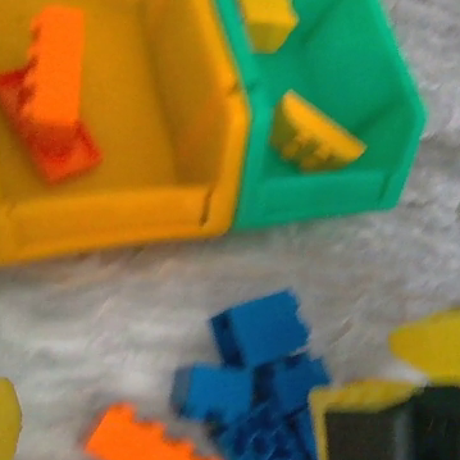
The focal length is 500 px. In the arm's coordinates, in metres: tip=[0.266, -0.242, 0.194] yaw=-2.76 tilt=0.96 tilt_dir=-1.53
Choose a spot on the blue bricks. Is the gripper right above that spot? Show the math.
Blue bricks: at (255, 385)
Going straight down, the gripper lands at: (118, 432)
Gap right in the image ≈ 0.069 m
Gap up in the image ≈ 0.025 m
Image right, in the arm's axes = (cos(yaw), sin(yaw)) = (cos(-2.76), sin(-2.76)) = (-0.928, -0.372)
Image up, in the arm's axes = (-sin(yaw), cos(yaw)) = (0.372, -0.928)
Move = gap right × image right + gap up × image up = 0.069 × (-0.928, -0.372) + 0.025 × (0.372, -0.928) = (-0.055, -0.049) m
New position = tip + move = (0.266, -0.242) + (-0.055, -0.049) = (0.211, -0.291) m
Distance to move = √((-0.055)² + (-0.049)²) = 0.074 m
Lined up (within 0.02 m)? 0.074 ≥ 0.02, so no
